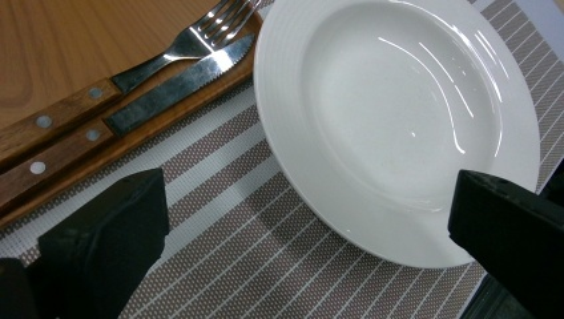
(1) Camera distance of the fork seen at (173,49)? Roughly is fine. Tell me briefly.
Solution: It's about 18cm away.
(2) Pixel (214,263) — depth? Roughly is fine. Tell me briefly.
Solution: Roughly 16cm from the viewpoint.
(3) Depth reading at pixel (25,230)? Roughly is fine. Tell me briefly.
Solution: It's roughly 14cm from the lens.
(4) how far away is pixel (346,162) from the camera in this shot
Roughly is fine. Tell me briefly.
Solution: It's 19cm away.
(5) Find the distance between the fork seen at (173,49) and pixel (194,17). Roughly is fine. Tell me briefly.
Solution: About 3cm.
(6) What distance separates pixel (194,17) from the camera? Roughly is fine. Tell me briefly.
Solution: The camera is 19cm from pixel (194,17).
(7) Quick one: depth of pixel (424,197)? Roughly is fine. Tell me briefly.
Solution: About 19cm from the camera.
